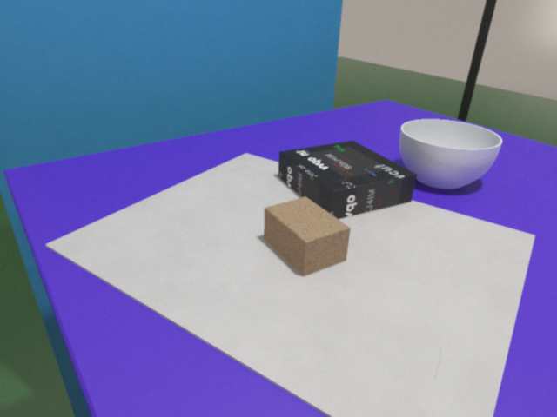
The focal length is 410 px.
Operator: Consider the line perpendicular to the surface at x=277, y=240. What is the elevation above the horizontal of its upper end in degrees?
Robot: 0°
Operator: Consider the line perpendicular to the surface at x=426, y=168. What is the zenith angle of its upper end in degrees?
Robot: 68°
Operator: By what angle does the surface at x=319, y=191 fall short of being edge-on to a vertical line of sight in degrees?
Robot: 0°
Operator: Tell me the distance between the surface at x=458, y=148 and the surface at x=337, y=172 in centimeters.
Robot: 20.4 centimetres
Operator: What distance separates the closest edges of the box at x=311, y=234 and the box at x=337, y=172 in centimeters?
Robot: 2.8 centimetres
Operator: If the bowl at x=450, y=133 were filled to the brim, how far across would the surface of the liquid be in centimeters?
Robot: 10.8 centimetres
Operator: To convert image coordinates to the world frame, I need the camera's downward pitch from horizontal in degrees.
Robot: 29°
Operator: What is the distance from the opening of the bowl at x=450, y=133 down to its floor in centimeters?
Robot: 5.6 centimetres
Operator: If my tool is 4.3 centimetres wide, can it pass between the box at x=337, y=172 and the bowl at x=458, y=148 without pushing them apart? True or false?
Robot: false
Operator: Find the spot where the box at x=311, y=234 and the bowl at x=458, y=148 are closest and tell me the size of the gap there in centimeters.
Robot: 16.3 centimetres
